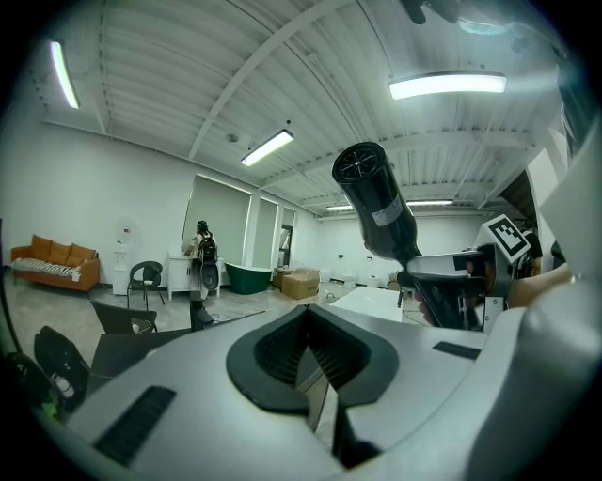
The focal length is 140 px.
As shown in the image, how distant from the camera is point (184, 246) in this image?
8.043 ft

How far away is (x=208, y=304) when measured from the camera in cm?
204.3

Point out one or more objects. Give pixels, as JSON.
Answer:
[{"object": "dryer", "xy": [376, 211]}]

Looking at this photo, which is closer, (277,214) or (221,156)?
(221,156)

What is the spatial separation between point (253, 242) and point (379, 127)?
3.587m

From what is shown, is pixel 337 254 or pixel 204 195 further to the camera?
pixel 337 254

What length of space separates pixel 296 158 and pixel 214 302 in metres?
3.082

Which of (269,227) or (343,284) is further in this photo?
(343,284)

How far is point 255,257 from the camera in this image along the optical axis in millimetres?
3832

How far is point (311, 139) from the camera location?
1.968 metres

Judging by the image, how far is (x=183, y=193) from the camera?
93.33 inches

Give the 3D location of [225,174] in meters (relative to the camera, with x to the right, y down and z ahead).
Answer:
(-1.896, -1.583, 3.048)

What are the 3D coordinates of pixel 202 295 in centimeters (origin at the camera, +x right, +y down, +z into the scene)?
(-174.9, 98.9, 208.8)

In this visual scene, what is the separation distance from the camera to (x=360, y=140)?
182.2 centimetres

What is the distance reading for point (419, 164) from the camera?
2008 mm

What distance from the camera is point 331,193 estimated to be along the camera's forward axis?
12.974ft

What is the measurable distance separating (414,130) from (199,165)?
3.995 meters

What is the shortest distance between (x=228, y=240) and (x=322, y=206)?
11.033ft
